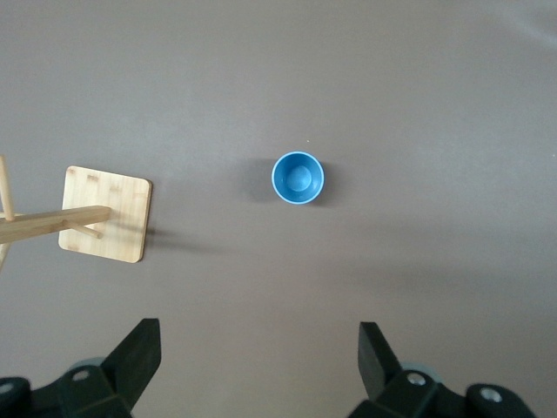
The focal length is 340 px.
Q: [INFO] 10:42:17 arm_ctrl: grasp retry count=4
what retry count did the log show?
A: The log shows a grasp retry count of 4.
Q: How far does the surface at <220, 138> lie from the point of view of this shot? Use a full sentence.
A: The estimated depth of the surface at <220, 138> from the camera is 61.4 cm.
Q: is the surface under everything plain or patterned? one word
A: Plain
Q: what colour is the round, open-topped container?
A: It's blue.
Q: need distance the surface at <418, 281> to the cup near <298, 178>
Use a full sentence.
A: In the real scene, the surface at <418, 281> and the cup near <298, 178> are separated by 29.2 cm, point to point.
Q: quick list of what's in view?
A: cup, wooden stand with pegs, two gripper fingers
